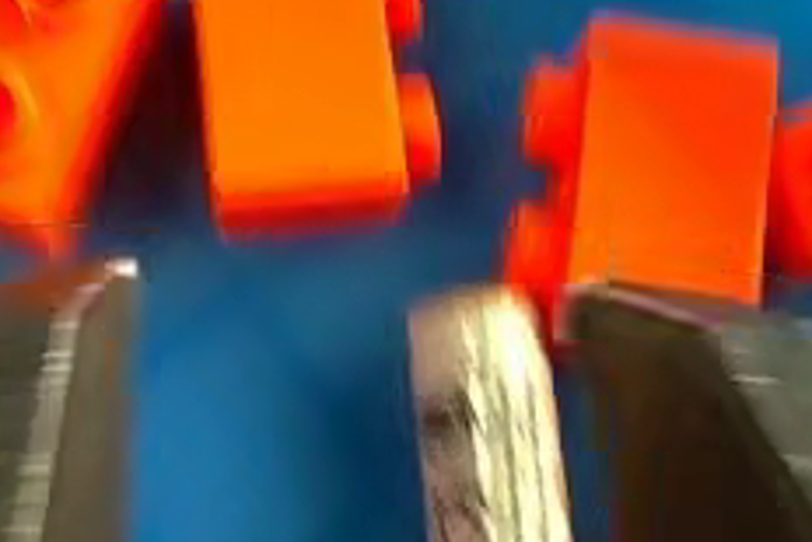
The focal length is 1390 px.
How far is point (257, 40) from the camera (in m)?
0.134
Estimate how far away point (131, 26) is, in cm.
13.5
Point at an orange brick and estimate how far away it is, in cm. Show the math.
Pixel: (323, 134)
Edge pixels: (202, 67), (394, 50)
Span in the image = sqrt((394 - 202)^2 + (67 - 50)^2) = 193 px
Physical span ≈ 1.9 cm
Distance = focal length * physical span / span in the image = 1390 * 1.9 / 193 = 13.7 cm
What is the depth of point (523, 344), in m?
0.130
